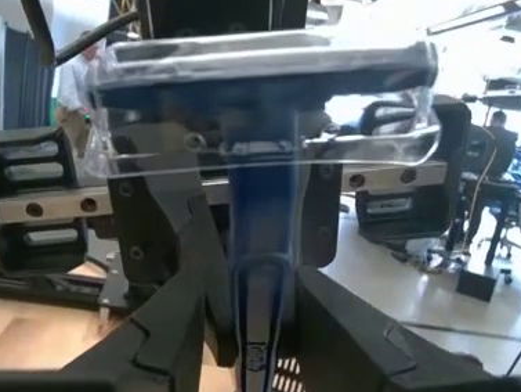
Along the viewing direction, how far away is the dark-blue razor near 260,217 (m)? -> around 0.083 meters
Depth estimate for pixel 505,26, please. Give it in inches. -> around 177.9 inches
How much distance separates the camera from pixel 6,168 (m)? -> around 0.157 meters
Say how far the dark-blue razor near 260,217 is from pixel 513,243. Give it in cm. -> around 519.6 centimeters
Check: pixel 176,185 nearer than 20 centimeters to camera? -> yes
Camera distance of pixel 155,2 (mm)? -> around 149 millimeters
